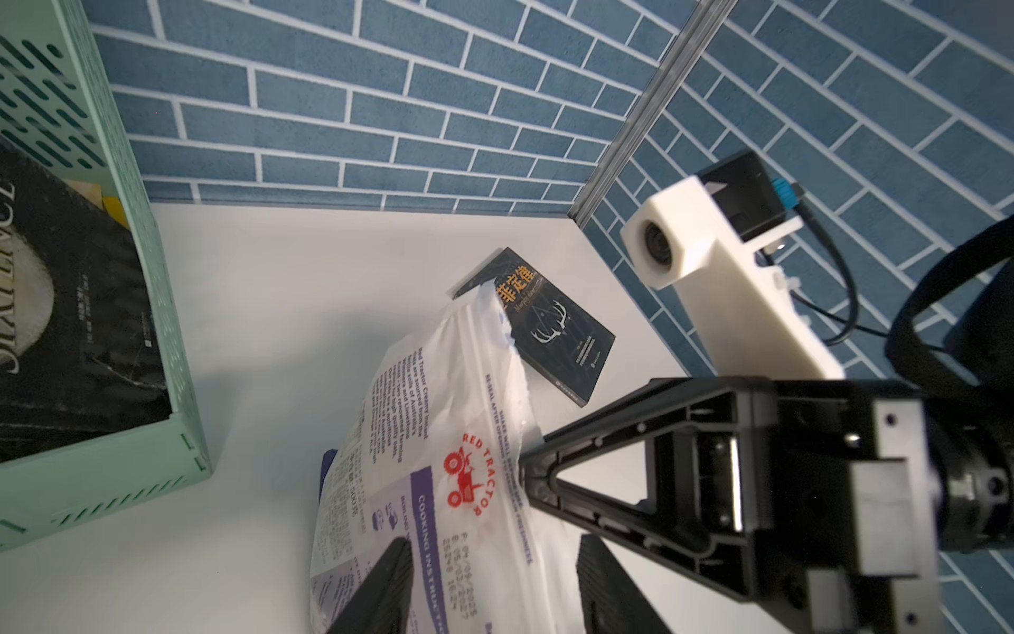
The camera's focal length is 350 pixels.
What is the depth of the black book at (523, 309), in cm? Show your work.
Actual size ≈ 20.4 cm
Opposite edges: (479, 272), (600, 373)
Apparent size = √((600 − 479)² + (373 − 272)²) = 158 px
Depth = focal length × actual size / apparent size = 350 × 20.4 / 158 = 45.2 cm
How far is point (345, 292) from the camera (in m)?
0.389
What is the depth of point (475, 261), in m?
0.507
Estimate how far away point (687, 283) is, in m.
0.154
